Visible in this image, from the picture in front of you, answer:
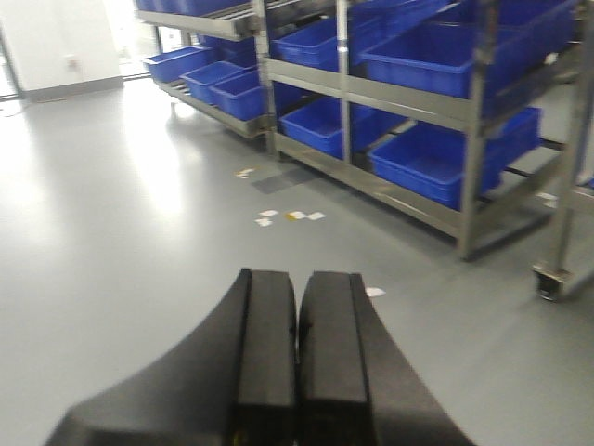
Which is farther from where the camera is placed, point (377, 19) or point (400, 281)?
point (377, 19)

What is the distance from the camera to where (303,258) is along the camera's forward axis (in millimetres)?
1722

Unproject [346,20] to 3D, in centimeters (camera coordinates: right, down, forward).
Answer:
(23.3, -72.9, 184.7)

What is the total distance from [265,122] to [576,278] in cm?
173.2

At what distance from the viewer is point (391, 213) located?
1975mm

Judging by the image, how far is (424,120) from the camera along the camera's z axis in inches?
65.21

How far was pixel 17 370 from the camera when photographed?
134.1cm

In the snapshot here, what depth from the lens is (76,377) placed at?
1301mm

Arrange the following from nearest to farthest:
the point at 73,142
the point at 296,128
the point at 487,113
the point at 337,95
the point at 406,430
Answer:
the point at 406,430, the point at 487,113, the point at 337,95, the point at 296,128, the point at 73,142

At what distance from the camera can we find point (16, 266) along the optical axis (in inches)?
71.96

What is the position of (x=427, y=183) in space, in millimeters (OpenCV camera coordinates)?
(524, -74, 1736)

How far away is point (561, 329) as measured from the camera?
4.356 ft

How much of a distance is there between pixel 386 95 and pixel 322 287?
175.1 centimetres

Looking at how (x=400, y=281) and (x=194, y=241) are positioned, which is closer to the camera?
(x=400, y=281)

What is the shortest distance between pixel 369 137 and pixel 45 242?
1546 millimetres

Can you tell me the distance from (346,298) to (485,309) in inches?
57.86

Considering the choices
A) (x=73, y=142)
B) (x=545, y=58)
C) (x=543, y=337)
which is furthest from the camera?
(x=73, y=142)

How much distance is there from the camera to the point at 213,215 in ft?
6.805

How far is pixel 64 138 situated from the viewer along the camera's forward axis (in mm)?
3241

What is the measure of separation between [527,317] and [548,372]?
20.8 centimetres

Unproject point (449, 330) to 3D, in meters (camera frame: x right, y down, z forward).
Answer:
(0.472, 0.372, 1.353)

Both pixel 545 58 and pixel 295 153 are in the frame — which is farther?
pixel 295 153

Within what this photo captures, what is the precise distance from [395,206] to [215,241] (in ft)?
2.461
